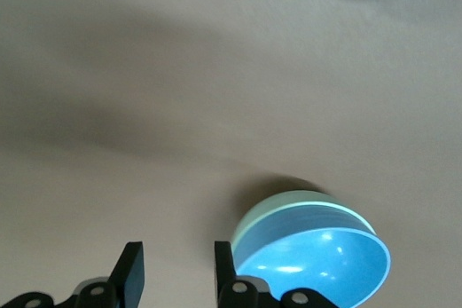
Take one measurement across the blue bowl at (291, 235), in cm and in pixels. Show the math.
Physical span: about 12.8 cm
Edges: (247, 213), (374, 292)
Span in pixels = sqrt((374 - 247)^2 + (292 - 213)^2) = 150 px
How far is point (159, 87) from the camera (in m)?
0.294
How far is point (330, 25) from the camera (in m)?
0.276
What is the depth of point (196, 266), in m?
0.366
